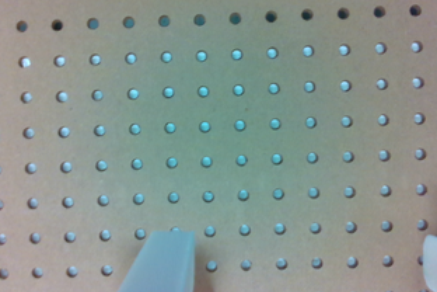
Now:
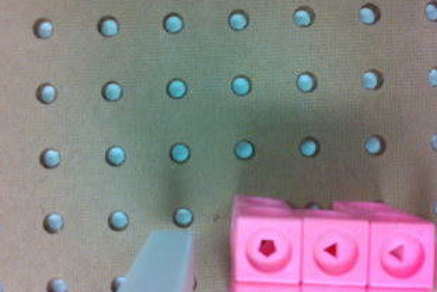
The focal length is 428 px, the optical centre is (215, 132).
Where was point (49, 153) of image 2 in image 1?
[36, 270]
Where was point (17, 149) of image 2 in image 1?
[19, 268]
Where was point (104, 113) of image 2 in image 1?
[65, 249]
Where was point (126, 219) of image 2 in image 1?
out of view
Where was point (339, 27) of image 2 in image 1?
[192, 203]
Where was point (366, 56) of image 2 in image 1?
[206, 219]
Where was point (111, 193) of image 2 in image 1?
[69, 291]
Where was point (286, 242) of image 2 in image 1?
out of view
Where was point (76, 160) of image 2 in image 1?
[50, 274]
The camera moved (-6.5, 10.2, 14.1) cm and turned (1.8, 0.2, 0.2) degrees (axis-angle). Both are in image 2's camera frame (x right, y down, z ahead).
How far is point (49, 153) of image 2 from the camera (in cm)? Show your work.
Same point in image 1: (36, 270)
Lens distortion: small
Without the rotation = (36, 270) rotated by (-1.8, -0.2, -0.2) degrees = (33, 286)
Disparity in y = 286 - 153 = 133 px
Pixels from centre = 286 - 132 = 154 px
Depth = (focal length * move down - pixels from centre * move ahead) / disparity = (428 * 10.2 - 154 * 14.1) / 133 = (4365.6 - 2171.4) / 133 = 2194.2 / 133 = 16.5 cm
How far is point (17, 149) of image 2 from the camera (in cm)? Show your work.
Same point in image 1: (19, 268)
Lens distortion: small
Without the rotation = (19, 268) rotated by (-1.8, -0.2, -0.2) degrees = (16, 284)
Disparity in y = 284 - 149 = 135 px
Pixels from centre = 284 - 132 = 152 px
Depth = (focal length * move down - pixels from centre * move ahead) / disparity = (428 * 10.2 - 152 * 14.1) / 135 = (4365.6 - 2143.2) / 135 = 2222.4 / 135 = 16.5 cm
